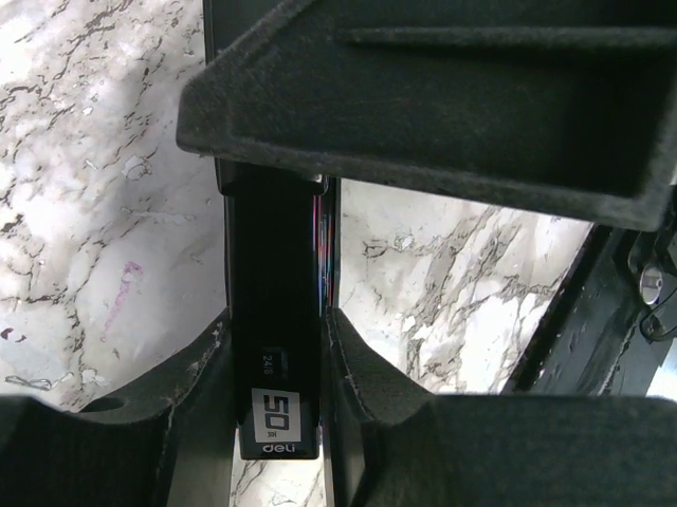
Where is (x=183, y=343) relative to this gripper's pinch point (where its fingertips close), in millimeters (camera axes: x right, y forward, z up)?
(-36, 6, -11)

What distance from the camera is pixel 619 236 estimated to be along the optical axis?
12.35 inches

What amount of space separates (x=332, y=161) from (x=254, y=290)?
45 millimetres

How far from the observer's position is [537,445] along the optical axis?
1.30 inches

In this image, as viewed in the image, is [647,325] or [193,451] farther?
[647,325]

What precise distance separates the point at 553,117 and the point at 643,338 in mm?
336

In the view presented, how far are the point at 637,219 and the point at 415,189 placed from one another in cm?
3.2

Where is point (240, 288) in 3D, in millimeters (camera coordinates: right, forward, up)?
(-25, 113, -9)

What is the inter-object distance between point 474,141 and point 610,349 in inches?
11.93

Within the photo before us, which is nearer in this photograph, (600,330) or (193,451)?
(193,451)

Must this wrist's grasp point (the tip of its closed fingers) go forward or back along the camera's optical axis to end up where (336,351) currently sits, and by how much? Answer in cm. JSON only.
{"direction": "back", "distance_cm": 4.5}

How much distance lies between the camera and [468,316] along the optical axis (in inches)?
9.37

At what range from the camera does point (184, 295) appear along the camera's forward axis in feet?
0.502

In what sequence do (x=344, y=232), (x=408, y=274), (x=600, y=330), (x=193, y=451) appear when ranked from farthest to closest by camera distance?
(x=600, y=330)
(x=408, y=274)
(x=344, y=232)
(x=193, y=451)

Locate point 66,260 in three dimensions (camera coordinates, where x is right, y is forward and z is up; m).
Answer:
(-0.082, 0.131, -0.002)

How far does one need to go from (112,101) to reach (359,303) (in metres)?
0.120

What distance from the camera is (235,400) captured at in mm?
115

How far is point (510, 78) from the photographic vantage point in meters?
0.076

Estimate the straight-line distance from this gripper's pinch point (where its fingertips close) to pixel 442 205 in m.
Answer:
0.109

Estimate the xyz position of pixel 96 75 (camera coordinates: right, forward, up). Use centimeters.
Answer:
(-7.3, 13.3, 5.4)

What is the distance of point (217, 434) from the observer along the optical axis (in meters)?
0.088

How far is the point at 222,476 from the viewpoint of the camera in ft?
0.313

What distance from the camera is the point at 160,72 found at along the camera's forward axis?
0.144 metres

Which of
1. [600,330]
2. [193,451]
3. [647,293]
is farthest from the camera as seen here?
[647,293]

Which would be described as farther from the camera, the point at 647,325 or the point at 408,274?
the point at 647,325

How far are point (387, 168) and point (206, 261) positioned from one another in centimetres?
9.6

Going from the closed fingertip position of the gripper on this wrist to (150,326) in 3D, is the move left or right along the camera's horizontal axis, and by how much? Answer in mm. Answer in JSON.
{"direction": "left", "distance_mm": 44}
